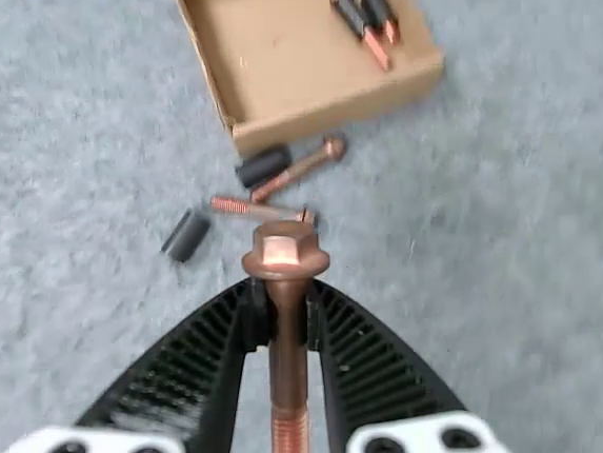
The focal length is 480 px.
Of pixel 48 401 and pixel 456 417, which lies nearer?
pixel 456 417

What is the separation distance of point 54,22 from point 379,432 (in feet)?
1.593

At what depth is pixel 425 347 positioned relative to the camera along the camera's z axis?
0.312m

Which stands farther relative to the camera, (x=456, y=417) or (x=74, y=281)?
(x=74, y=281)

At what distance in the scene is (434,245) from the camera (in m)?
0.333

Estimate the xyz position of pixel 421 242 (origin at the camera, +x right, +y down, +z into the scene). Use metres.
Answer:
(0.084, 0.011, 0.335)

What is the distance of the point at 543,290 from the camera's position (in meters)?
0.317

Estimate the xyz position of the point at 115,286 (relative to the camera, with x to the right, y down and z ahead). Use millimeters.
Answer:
(-135, 43, 348)

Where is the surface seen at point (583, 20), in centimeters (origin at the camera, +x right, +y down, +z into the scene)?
(22.5, -16.4, 37.9)

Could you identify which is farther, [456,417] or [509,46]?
[509,46]

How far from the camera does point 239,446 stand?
304 mm

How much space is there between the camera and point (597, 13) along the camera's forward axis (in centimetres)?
38.1

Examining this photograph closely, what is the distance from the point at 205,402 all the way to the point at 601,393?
291 millimetres

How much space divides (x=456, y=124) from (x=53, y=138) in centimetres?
32.6

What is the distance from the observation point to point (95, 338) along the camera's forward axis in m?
0.337

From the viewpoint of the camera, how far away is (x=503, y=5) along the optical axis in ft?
1.287

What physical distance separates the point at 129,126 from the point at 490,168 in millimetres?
285

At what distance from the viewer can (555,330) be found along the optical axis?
30.8cm

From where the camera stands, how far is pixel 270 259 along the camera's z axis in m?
0.127

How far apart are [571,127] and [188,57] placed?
0.308 metres

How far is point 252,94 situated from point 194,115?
5.1 centimetres
